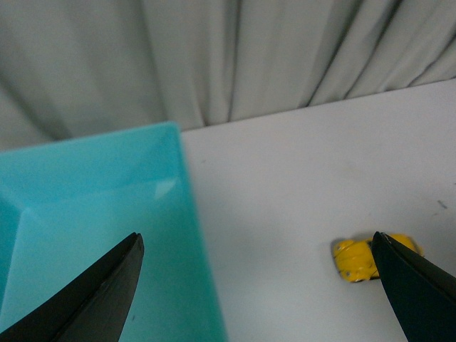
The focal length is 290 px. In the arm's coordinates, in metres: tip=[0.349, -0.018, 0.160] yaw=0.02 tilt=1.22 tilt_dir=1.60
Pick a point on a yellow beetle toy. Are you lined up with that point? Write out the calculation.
Yellow beetle toy: pixel (356, 258)
Going straight down, the gripper lands: below the image
Error right in the image ≈ 0.142 m
Error up in the image ≈ 0.088 m
Image right, in the arm's axes = (cos(yaw), sin(yaw)) = (cos(0.02), sin(0.02)) = (1.000, 0.020)
Image up, in the arm's axes = (-sin(yaw), cos(yaw)) = (-0.020, 1.000)
Move = error right · image right + error up · image up = 0.142 · (1.000, 0.020) + 0.088 · (-0.020, 1.000) = (0.140, 0.091) m
Goal = tip + move = (0.349, -0.018) + (0.140, 0.091) = (0.489, 0.073) m
Length of the move = √(0.140² + 0.091²) = 0.167 m
Lined up (within 0.02 m)? 0.167 ≥ 0.02, so no
